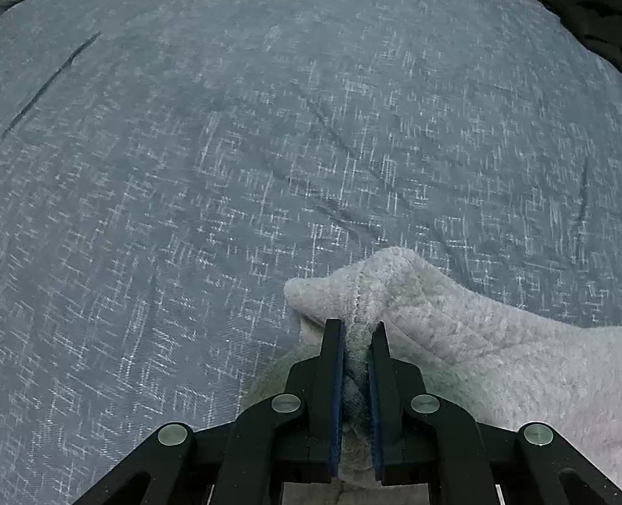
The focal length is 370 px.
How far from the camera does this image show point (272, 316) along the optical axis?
20.2 cm

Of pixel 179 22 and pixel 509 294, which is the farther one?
pixel 179 22

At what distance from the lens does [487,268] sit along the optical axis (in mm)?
217

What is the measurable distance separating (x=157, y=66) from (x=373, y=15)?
0.23m

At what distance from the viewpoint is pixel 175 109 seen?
0.26 metres

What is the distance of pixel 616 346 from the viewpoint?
0.494 feet

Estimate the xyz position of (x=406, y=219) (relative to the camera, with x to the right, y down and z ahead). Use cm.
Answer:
(6.1, -2.1, 23.0)

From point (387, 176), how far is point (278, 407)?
19.8cm

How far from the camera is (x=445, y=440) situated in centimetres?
6.2

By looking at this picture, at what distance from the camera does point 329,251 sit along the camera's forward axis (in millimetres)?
219

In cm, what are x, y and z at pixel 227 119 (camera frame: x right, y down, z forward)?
(-6.5, -9.9, 26.0)

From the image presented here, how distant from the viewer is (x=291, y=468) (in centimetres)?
6.5

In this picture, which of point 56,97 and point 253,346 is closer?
point 253,346

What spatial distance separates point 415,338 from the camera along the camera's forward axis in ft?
0.50

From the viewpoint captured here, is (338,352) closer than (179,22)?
Yes

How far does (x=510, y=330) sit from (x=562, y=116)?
0.26 meters

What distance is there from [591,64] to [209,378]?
553 mm
